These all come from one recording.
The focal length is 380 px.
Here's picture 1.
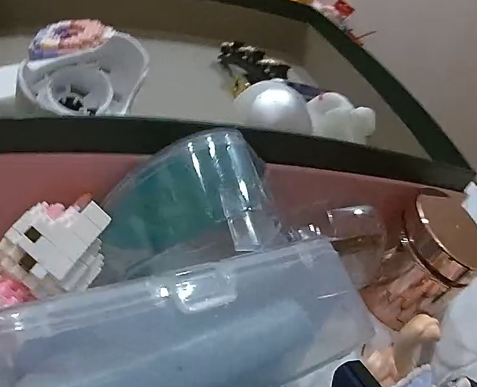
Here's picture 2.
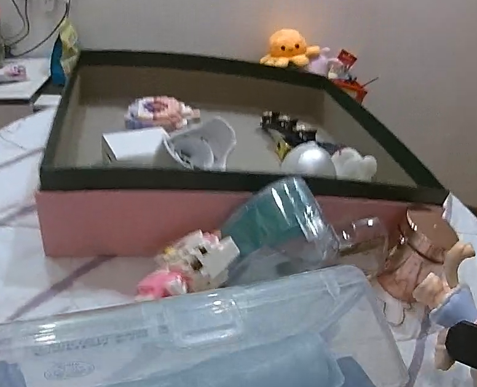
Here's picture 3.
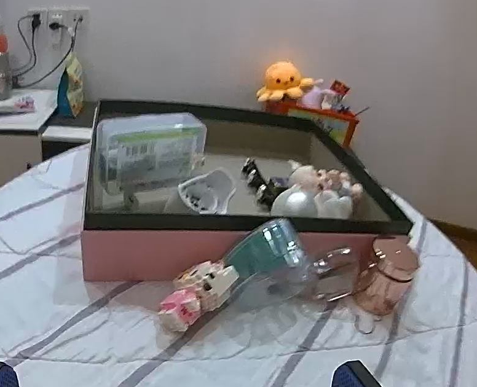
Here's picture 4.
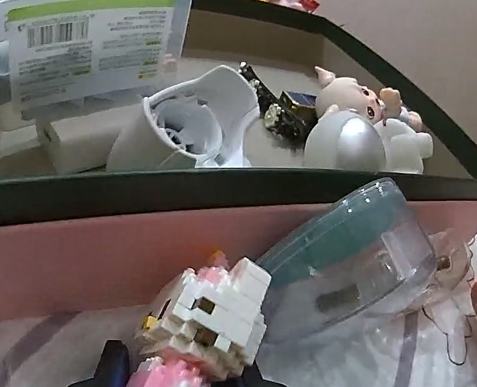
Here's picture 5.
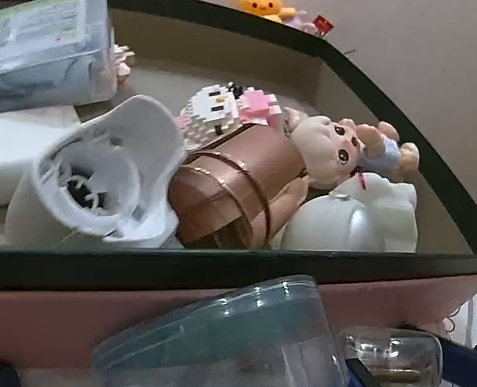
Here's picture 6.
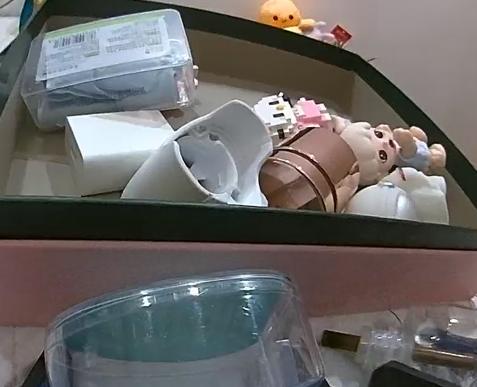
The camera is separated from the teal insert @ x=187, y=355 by 0.072 metres.
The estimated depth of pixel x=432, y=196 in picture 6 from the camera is 0.178 metres.
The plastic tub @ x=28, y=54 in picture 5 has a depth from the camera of 0.138 metres.
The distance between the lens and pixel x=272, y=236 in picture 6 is 0.109 metres.
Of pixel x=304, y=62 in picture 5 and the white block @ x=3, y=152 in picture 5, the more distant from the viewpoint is pixel x=304, y=62 in picture 5.
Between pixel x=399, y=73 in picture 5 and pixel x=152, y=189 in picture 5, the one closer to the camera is pixel x=152, y=189 in picture 5.
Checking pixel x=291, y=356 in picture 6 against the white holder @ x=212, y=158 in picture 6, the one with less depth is pixel x=291, y=356 in picture 6.
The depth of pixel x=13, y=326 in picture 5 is 0.074 metres.
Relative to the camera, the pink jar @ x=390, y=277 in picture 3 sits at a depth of 0.277 metres.
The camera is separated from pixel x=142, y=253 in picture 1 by 0.100 metres.
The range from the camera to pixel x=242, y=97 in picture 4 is 0.148 metres.
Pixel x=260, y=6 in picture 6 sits 1.242 metres from the camera.
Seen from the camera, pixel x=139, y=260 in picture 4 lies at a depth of 0.106 metres.
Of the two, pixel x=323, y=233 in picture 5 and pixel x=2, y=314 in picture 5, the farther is pixel x=323, y=233 in picture 5.
